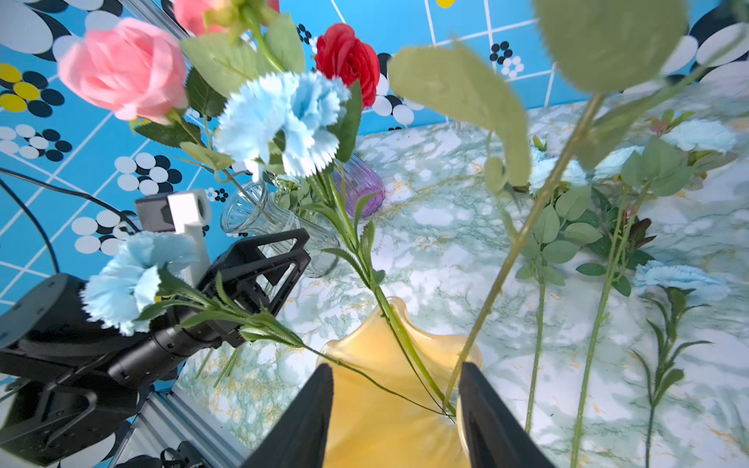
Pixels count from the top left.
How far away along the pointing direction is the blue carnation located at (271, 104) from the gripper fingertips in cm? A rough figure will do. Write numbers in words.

seven centimetres

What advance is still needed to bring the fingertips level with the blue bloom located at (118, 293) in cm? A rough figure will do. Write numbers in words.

six centimetres

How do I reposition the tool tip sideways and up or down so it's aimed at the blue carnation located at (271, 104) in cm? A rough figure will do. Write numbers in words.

left: five centimetres, up: eight centimetres

